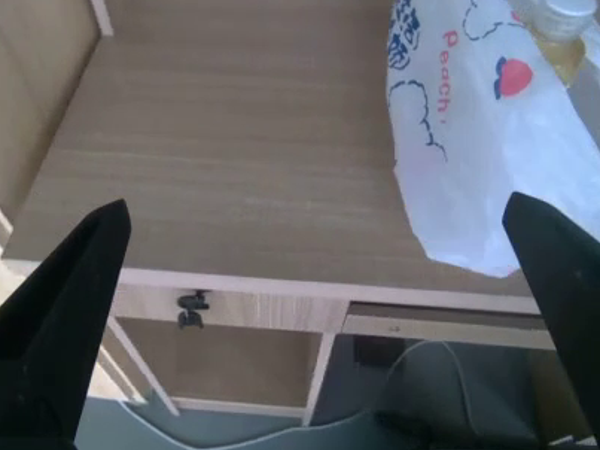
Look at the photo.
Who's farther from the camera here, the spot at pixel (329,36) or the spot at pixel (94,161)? The spot at pixel (329,36).
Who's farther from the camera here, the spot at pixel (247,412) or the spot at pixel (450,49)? The spot at pixel (247,412).
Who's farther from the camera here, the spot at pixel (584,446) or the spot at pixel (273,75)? The spot at pixel (584,446).
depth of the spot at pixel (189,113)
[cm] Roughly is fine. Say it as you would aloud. Fifty-four centimetres.
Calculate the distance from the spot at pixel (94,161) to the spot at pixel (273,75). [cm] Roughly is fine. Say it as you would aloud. Twenty-three centimetres.
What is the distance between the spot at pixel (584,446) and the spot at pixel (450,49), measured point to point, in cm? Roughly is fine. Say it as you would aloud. One hundred centimetres.
